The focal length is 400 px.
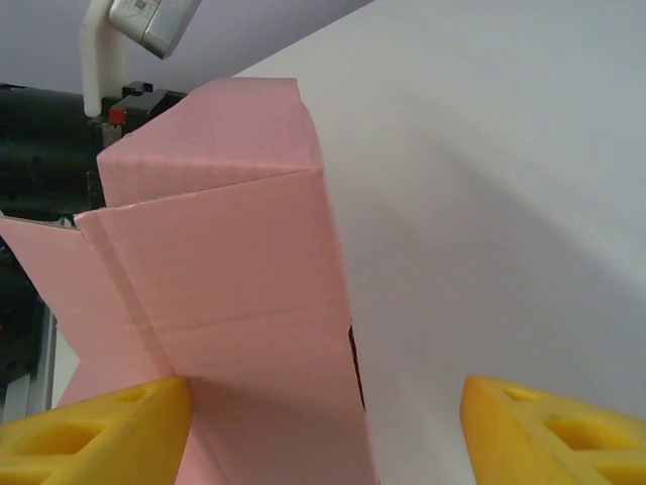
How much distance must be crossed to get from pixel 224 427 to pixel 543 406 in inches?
2.86

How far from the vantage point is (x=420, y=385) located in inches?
9.43

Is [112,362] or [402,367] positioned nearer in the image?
[112,362]

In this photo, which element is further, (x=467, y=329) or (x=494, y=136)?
(x=494, y=136)

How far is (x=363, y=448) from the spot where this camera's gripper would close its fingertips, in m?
0.024

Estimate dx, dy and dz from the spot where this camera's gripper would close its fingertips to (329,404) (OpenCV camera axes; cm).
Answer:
(0.0, 0.4, 0.3)

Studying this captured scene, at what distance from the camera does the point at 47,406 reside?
0.320 metres

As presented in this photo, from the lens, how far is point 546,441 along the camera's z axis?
0.063 m

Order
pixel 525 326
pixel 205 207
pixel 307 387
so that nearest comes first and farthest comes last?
pixel 205 207
pixel 307 387
pixel 525 326

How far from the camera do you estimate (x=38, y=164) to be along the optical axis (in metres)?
0.158

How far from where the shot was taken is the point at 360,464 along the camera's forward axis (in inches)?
4.23

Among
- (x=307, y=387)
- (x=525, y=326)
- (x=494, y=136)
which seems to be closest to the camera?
(x=307, y=387)

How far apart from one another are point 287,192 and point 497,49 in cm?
45.0

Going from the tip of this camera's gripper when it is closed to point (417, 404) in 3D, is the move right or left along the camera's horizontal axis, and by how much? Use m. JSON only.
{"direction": "right", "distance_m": 0.054}

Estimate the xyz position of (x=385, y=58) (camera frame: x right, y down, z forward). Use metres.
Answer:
(0.075, -0.228, 0.486)

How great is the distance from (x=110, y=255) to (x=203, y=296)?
20 mm

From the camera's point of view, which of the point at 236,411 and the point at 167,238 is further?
the point at 236,411

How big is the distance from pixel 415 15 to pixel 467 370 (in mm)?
483

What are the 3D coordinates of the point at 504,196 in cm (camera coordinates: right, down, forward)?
(13.9, -3.5, 30.4)

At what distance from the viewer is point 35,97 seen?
0.165m

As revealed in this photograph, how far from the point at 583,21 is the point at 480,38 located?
9.9 cm

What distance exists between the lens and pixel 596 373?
21.4 centimetres

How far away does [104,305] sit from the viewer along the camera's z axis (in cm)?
8.8

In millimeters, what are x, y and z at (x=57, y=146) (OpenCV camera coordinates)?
(-107, -39, 157)

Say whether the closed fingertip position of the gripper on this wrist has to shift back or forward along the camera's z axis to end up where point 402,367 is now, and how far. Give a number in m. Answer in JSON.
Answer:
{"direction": "forward", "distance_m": 0.156}

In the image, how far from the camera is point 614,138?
0.998 feet

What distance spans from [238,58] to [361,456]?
0.668 metres
